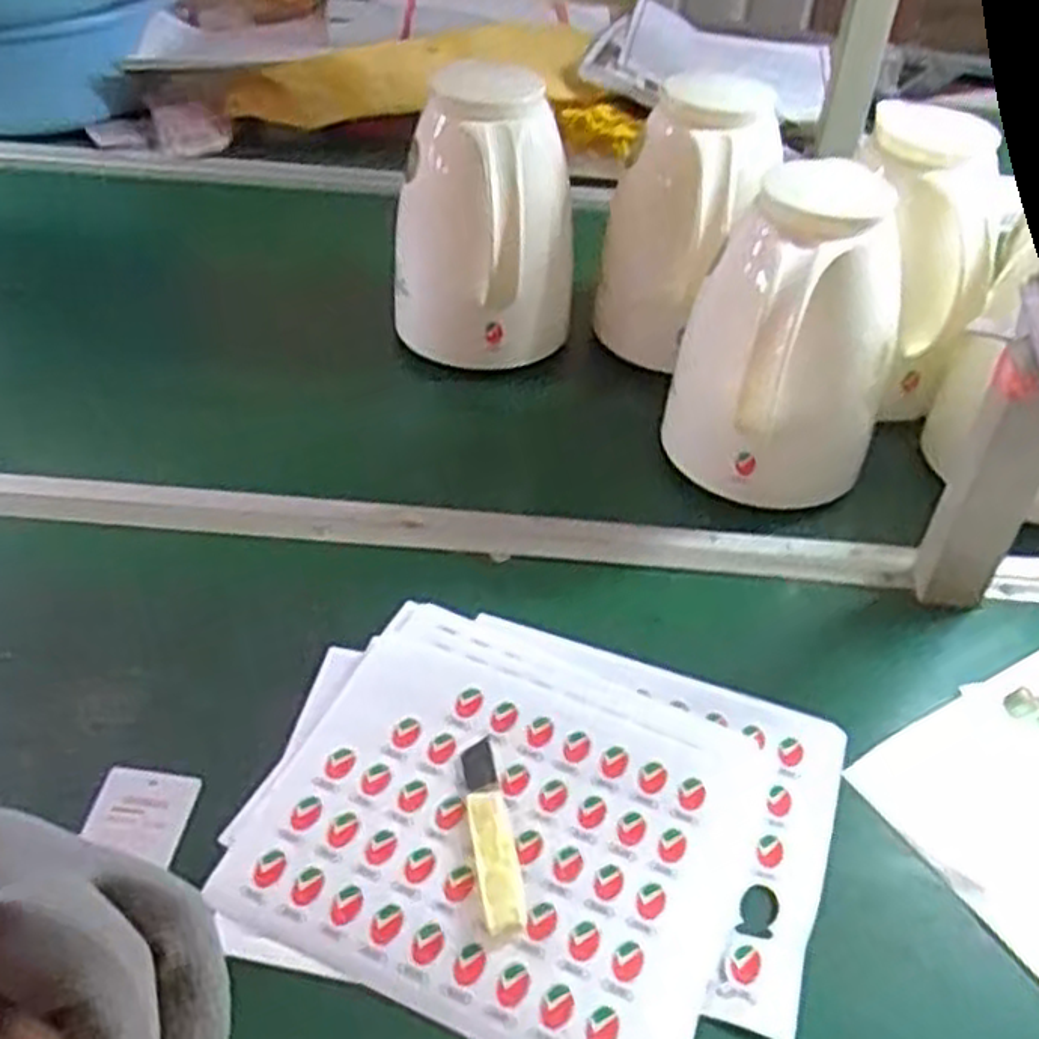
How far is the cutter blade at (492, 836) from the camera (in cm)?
51.6
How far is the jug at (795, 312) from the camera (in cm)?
66.9
